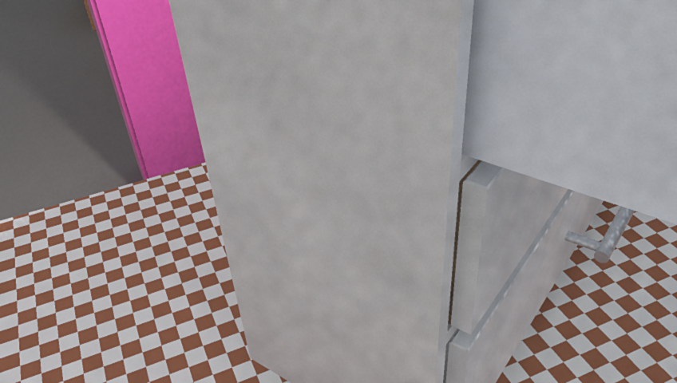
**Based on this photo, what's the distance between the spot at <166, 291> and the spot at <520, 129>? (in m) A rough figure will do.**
Somewhere around 0.39 m.

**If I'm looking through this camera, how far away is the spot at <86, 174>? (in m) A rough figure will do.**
1.78 m, roughly.

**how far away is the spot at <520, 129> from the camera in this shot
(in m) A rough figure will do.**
It's about 0.26 m away.

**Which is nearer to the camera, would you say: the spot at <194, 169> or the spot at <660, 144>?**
It's the spot at <660, 144>.

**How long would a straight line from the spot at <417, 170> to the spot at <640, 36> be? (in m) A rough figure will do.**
Around 0.10 m.

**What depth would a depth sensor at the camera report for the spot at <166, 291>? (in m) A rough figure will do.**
Close to 0.56 m.

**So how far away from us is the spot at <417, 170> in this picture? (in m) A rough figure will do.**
Depth: 0.28 m.

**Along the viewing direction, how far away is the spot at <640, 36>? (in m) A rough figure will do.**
Approximately 0.21 m.

